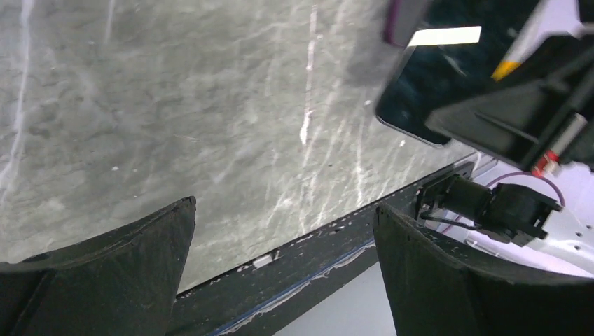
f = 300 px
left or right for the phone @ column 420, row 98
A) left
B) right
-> B)
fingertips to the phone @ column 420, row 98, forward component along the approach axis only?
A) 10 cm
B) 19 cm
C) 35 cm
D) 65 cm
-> A)
